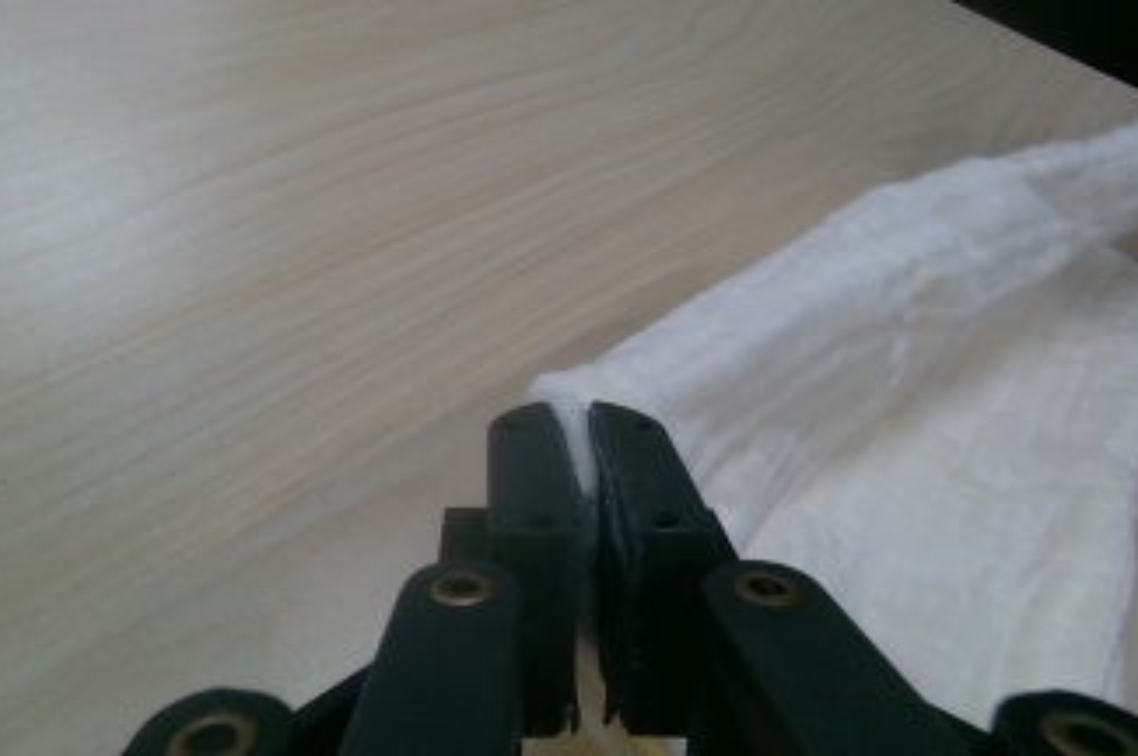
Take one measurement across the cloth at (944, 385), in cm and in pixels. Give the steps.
True size ≈ 12.4 cm
Edge pixels: (845, 210), (1120, 698)
Apparent size = √((1120 − 845)² + (698 − 210)²) = 560 px
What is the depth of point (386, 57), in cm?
27.3
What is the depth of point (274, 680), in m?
0.13
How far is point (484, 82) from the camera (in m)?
0.28
